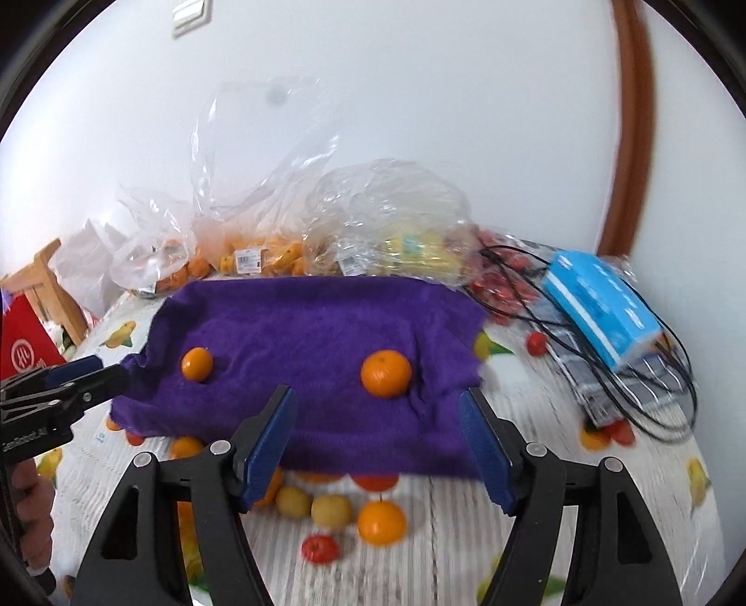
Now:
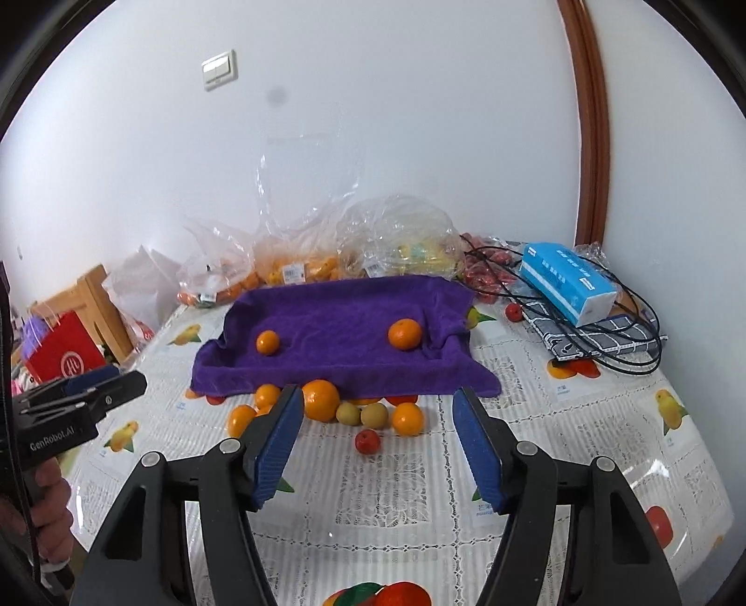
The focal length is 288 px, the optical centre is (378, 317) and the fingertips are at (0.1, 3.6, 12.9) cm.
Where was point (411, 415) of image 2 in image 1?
[385, 522]
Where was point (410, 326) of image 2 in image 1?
[394, 364]
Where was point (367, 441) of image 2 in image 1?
[319, 555]
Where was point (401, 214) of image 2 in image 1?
[396, 191]
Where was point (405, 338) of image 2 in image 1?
[387, 383]
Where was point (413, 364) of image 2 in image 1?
[395, 424]
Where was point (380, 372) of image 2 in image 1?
[347, 430]
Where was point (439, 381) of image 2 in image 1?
[433, 453]
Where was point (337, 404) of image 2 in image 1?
[280, 483]
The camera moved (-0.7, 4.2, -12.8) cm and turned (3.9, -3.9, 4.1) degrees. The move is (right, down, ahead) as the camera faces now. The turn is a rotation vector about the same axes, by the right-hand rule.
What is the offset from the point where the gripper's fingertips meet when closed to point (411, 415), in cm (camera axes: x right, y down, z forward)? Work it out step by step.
Match in image 1: (385, 522)
Lens distortion: too large to triangulate
Estimated depth ≈ 25.9 cm
Right of the camera ≈ 3.1 cm
Down from the camera ≈ 9.3 cm
From the fingertips = (right, down, depth) − fingertips = (3.1, 9.3, 25.9) − (0.1, 3.6, 12.9) = (3.0, 5.7, 13.0) cm
Between the fingers? no
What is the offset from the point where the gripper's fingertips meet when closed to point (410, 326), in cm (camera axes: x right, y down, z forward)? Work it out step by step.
Match in image 1: (394, 364)
Lens distortion: small
Without the rotation = (394, 364) rotated by (-3.9, 3.9, -4.1) degrees = (418, 383)
Disparity in y = 383 − 326 = 57 px
Pixels from centre = 383 − 317 = 66 px
Depth = (focal length × move down − pixels from centre × move ahead) / disparity = (288 × 4.2 − 66 × (-12.8)) / 57 = (1209.6 − (-844.8)) / 57 = 2054.4 / 57 = 36.0 cm
Right of the camera = (x − centre x) × depth / focal length = (410 − 378) × 36.0 / 288 = 4.0 cm
Down from the camera = (y − centre y) × depth / focal length = (326 − 317) × 36.0 / 288 = 1.1 cm
From the fingertips = (right, down, depth) − fingertips = (4.0, 1.1, 36.0) − (0.1, 3.6, 12.9) = (3.9, -2.5, 23.1) cm
Between the fingers? no
